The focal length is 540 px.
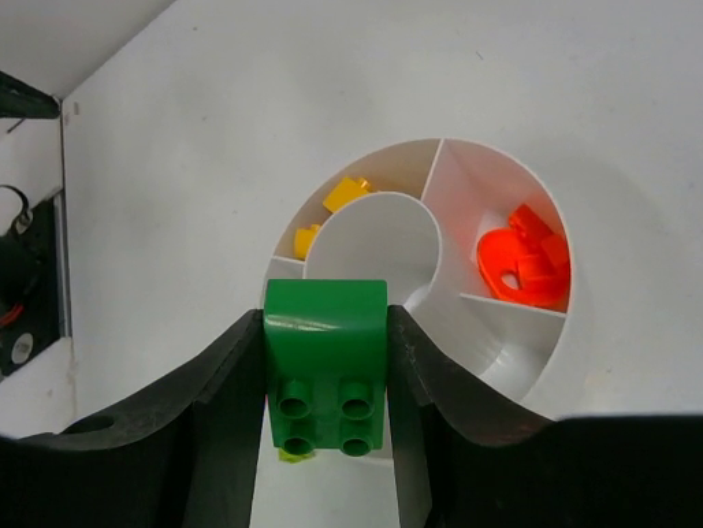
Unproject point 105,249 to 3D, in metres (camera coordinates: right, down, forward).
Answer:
(-0.237, -0.014, 0.517)

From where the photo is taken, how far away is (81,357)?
471mm

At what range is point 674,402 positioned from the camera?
247 mm

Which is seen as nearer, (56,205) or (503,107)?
(503,107)

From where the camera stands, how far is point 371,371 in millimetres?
137

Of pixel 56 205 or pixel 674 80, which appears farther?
pixel 56 205

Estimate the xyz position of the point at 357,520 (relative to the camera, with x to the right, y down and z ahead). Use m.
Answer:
(0.003, 0.140, 0.298)

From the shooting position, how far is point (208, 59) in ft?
1.852

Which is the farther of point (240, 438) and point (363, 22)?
point (363, 22)

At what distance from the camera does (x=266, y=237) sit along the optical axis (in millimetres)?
418

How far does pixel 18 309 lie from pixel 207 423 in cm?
54.5

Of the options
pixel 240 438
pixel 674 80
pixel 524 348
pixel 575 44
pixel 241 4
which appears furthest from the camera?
pixel 241 4

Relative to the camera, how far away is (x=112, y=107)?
0.627 m

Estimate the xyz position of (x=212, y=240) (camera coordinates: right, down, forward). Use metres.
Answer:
(-0.115, -0.020, 0.447)

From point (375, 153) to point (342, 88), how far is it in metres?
0.195

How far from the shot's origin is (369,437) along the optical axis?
5.79 inches

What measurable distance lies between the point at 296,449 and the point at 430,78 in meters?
0.322

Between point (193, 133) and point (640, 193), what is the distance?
15.69 inches

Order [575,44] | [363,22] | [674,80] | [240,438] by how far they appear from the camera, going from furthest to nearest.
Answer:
[363,22] > [575,44] > [674,80] > [240,438]

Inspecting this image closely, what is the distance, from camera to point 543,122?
0.338 meters

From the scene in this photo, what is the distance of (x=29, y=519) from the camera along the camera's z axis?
4.3 cm

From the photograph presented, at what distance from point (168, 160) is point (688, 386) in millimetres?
461

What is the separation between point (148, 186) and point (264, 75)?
156mm
